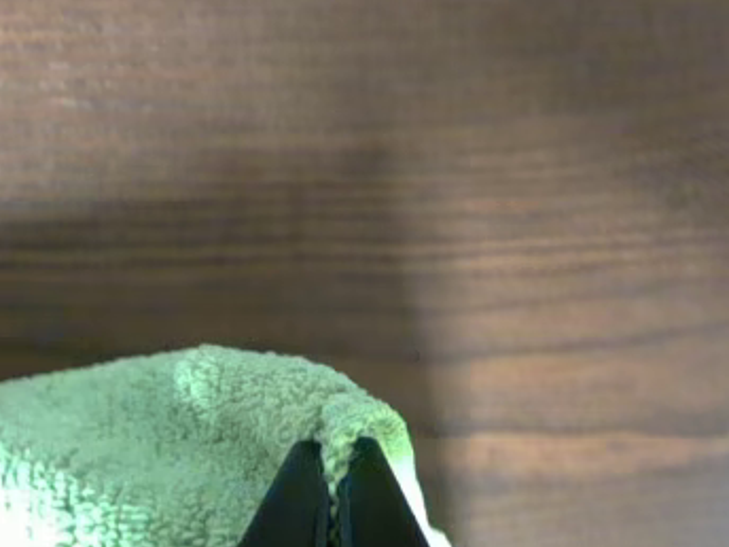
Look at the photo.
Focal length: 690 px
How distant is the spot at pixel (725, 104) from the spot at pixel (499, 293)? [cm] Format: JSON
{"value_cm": 11.3}

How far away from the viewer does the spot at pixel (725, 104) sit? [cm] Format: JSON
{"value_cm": 26.2}

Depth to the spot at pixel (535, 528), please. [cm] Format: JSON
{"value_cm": 25.0}

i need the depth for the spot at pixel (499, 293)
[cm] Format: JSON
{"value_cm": 24.9}

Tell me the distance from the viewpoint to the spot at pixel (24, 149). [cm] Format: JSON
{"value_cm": 22.5}

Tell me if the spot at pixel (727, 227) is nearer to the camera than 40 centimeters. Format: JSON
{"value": true}

